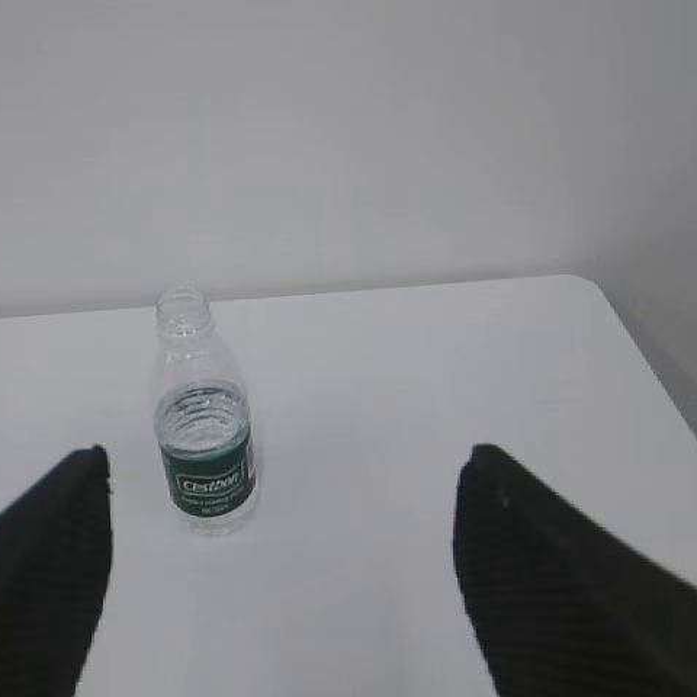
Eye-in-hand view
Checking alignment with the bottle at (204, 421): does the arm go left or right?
left

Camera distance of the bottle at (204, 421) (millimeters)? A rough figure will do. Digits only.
424

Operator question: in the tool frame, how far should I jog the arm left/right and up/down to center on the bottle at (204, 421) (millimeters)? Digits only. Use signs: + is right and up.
(-39, -156)

